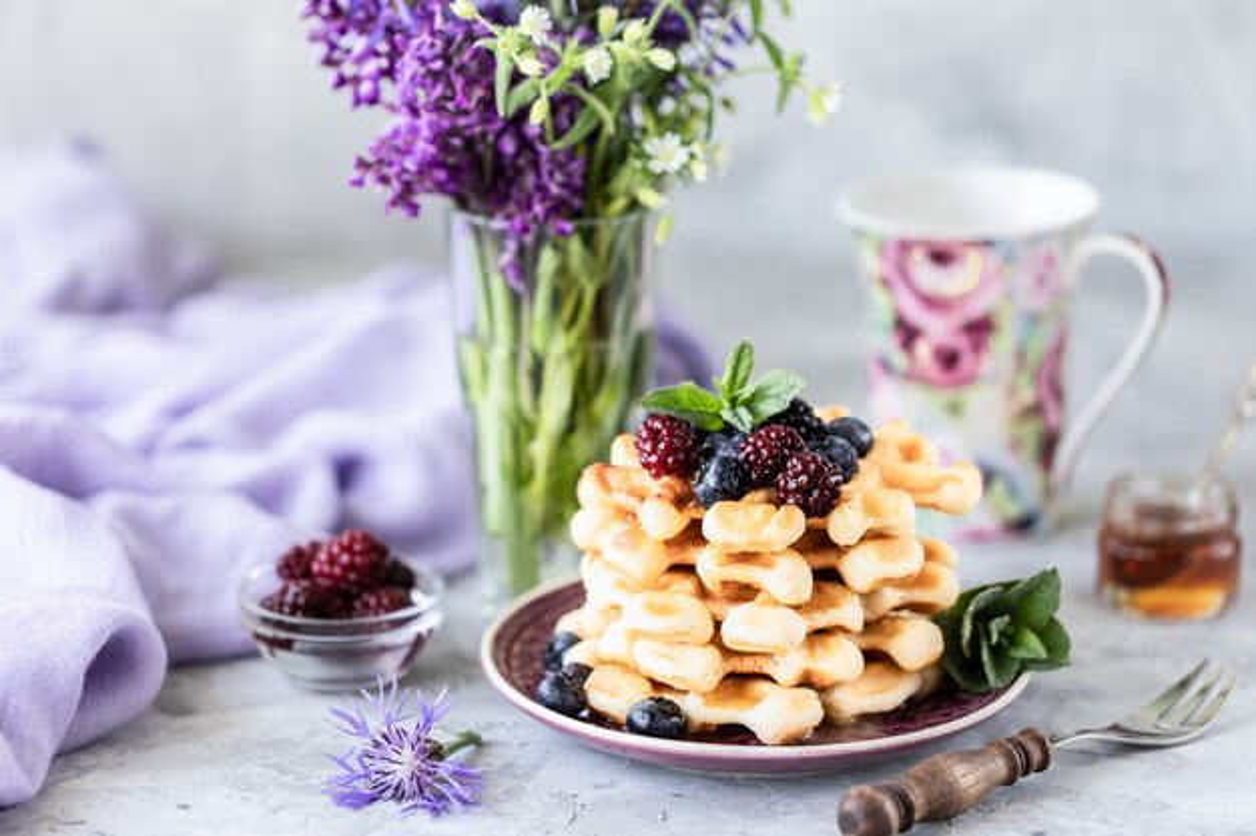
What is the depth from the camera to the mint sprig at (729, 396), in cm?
86.3
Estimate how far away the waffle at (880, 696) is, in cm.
86.4
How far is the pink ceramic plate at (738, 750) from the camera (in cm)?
85.3
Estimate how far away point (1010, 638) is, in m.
0.90
